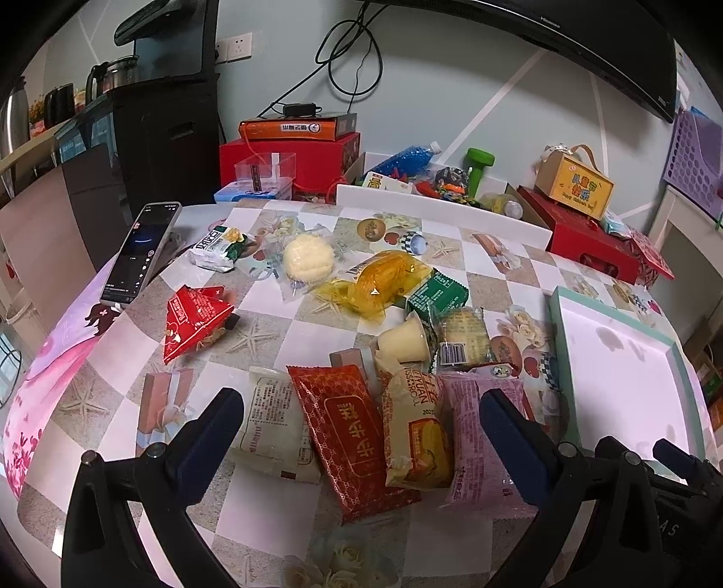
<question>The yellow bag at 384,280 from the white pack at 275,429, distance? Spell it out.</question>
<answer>One hundred sixty-two millimetres.</answer>
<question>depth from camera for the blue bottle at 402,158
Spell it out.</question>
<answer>Five hundred ninety-seven millimetres.</answer>
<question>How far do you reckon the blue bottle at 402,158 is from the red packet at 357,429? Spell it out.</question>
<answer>Six hundred twenty-five millimetres.</answer>
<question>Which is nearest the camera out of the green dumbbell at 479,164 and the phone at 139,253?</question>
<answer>The phone.</answer>
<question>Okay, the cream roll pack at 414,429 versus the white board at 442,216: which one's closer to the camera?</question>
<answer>The cream roll pack.</answer>
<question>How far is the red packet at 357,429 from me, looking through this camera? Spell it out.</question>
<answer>One hundred seventy-four millimetres.</answer>
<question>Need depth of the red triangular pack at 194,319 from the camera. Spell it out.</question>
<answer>One hundred ninety-five millimetres.</answer>
